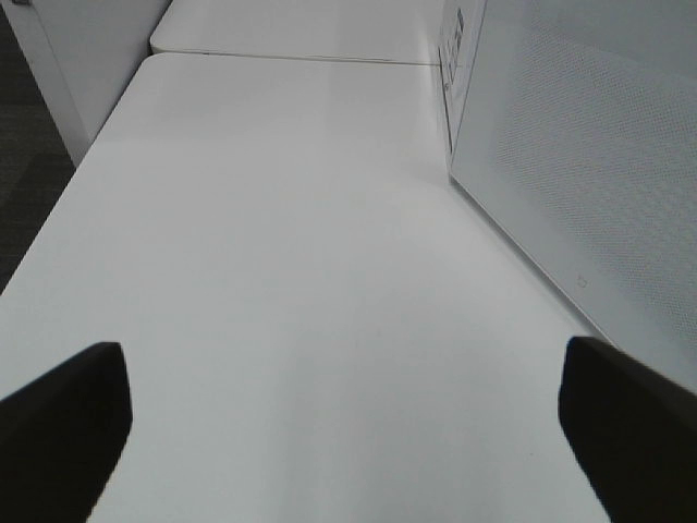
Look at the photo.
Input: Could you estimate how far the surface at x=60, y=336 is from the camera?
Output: 41cm.
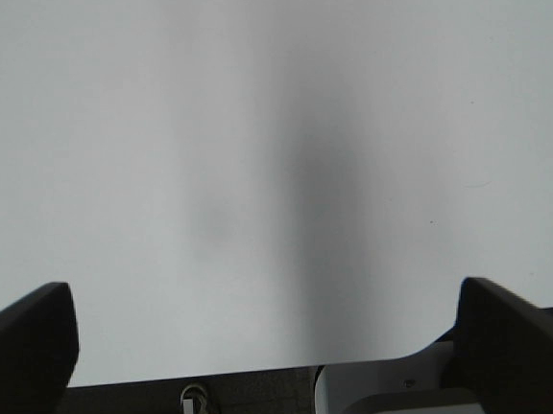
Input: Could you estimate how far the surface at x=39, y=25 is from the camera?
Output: 31cm.
